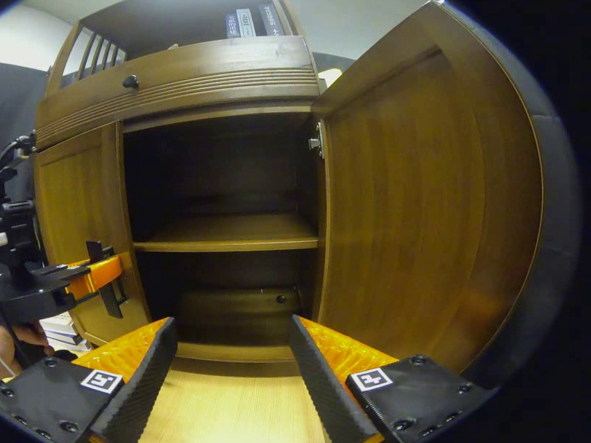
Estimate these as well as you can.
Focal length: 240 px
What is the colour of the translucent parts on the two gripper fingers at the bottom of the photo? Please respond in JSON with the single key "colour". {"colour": "orange"}
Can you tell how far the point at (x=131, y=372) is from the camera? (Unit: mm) 61
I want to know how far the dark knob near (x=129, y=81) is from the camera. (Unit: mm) 220
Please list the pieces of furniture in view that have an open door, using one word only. Cabinet
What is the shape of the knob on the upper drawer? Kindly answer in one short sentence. The knob is rounded.
